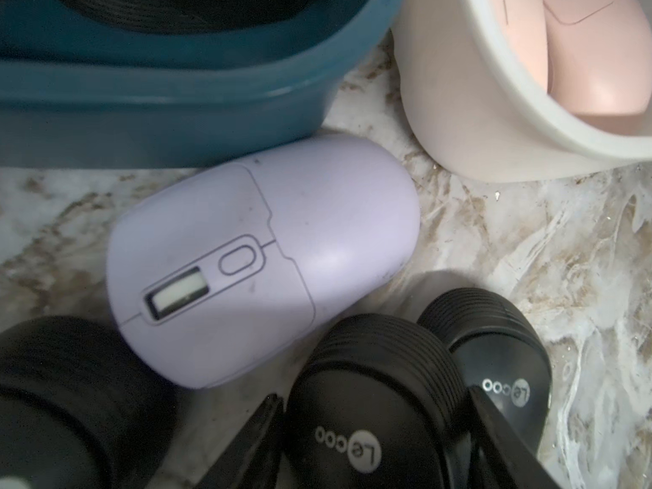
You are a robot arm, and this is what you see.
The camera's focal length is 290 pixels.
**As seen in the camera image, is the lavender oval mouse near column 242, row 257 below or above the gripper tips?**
In the camera image, the lavender oval mouse near column 242, row 257 is above the gripper tips.

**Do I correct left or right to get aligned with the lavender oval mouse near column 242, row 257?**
Pretty sure it's left.

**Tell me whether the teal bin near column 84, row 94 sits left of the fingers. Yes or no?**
Yes

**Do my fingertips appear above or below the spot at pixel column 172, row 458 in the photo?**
In the photo, the fingertips are above the spot at pixel column 172, row 458.

